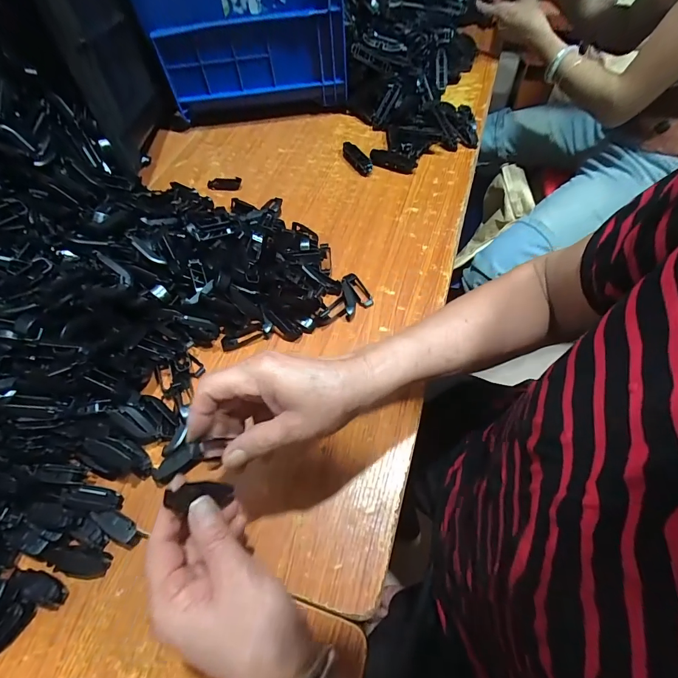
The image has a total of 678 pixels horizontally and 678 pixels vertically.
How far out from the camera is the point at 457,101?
662mm

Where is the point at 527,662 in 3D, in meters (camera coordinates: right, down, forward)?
(0.124, 0.213, 0.245)

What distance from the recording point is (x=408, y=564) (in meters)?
0.762

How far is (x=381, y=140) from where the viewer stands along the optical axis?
2.077 feet

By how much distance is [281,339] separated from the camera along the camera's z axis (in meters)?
0.442

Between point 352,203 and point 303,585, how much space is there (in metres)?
0.478

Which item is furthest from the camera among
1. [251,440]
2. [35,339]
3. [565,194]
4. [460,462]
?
[565,194]

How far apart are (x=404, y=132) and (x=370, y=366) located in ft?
1.525

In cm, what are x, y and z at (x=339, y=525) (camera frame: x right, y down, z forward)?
(0.0, 16.9, 33.6)

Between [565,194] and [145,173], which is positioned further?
[565,194]

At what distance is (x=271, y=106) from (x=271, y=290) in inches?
16.86

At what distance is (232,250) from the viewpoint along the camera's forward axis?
1.528 ft

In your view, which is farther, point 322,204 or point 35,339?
point 322,204

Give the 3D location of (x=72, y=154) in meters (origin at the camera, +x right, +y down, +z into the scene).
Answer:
(-0.327, -0.226, 0.457)

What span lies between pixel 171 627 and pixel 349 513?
6.54 inches

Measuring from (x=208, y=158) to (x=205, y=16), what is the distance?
20.7 centimetres

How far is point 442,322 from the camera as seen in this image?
0.330 meters

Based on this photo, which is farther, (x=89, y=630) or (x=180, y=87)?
(x=180, y=87)

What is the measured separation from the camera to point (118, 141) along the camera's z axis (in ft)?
1.599

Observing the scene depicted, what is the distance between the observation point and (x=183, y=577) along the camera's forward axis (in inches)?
9.11

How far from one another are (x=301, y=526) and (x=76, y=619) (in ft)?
0.650

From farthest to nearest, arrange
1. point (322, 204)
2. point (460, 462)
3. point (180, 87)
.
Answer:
1. point (180, 87)
2. point (322, 204)
3. point (460, 462)

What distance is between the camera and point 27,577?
1.042 ft
